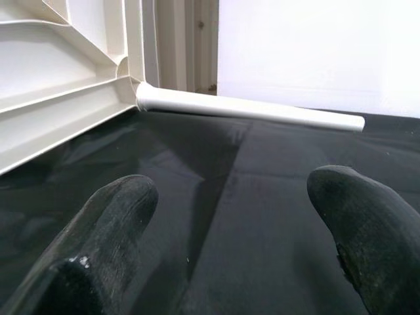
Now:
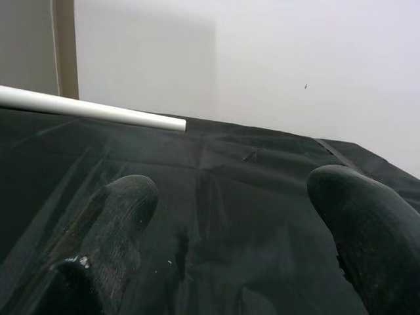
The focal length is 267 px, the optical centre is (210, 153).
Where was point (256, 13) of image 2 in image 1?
out of view
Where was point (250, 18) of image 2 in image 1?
out of view
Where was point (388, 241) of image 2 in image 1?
on the gripper
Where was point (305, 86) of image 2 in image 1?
out of view
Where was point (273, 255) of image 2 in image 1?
out of view
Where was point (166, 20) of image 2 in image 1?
out of view
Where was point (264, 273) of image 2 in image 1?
out of view
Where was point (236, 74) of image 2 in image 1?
out of view
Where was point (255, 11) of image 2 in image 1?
out of view
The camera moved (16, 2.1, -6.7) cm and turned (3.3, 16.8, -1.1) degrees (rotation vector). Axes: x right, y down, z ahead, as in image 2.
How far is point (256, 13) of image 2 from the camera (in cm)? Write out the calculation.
In image 1: out of view, so can't triangulate
Depth by eye: about 56.4 cm
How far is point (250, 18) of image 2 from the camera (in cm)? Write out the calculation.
In image 1: out of view, so can't triangulate
Depth by eye: about 56.5 cm
